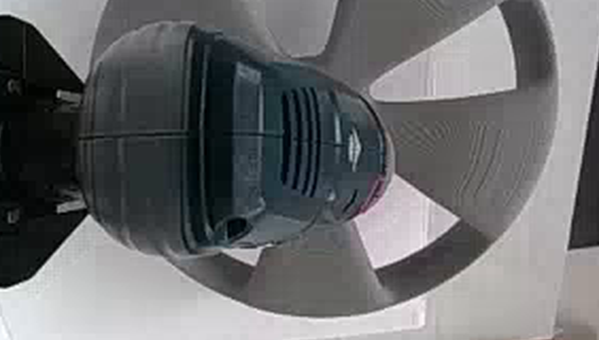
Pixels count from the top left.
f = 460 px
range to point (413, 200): 40.5 cm
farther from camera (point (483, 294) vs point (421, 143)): point (483, 294)
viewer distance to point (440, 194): 29.6 cm
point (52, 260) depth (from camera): 38.9 cm
